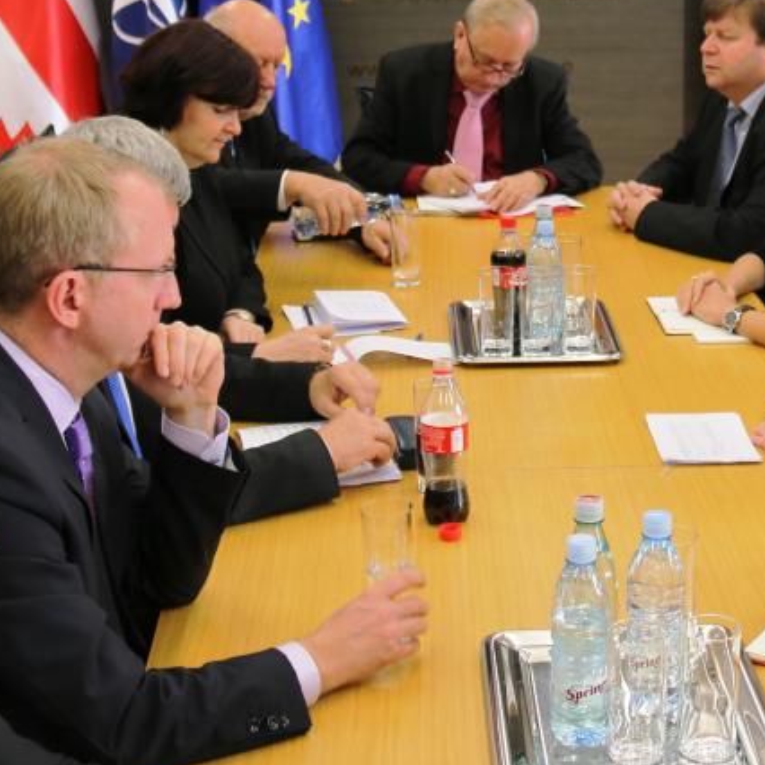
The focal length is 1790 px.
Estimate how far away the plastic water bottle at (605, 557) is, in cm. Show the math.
Endpoints: (589, 494), (611, 614)
Physical size: about 14.7 cm
Apparent size = sqrt((611 - 589)^2 + (614 - 494)^2) = 122 px
Depth = focal length * physical size / apparent size = 1790 * 14.7 / 122 = 215.7 cm
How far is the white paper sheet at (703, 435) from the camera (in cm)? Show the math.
Endpoints: (646, 416), (761, 459)
Physical size: about 21.4 cm
Apparent size = sqrt((761 - 646)^2 + (459 - 416)^2) = 123 px
Depth = focal length * physical size / apparent size = 1790 * 21.4 / 123 = 311.4 cm
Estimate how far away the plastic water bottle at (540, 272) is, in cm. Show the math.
Endpoints: (548, 208), (540, 355)
Physical size: about 30.7 cm
Apparent size = sqrt((548 - 540)^2 + (355 - 208)^2) = 147 px
Depth = focal length * physical size / apparent size = 1790 * 30.7 / 147 = 373.8 cm
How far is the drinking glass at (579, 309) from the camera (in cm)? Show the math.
Endpoints: (577, 263), (580, 355)
Physical size: about 19.4 cm
Apparent size = sqrt((580 - 577)^2 + (355 - 263)^2) = 92 px
Depth = focal length * physical size / apparent size = 1790 * 19.4 / 92 = 377.5 cm
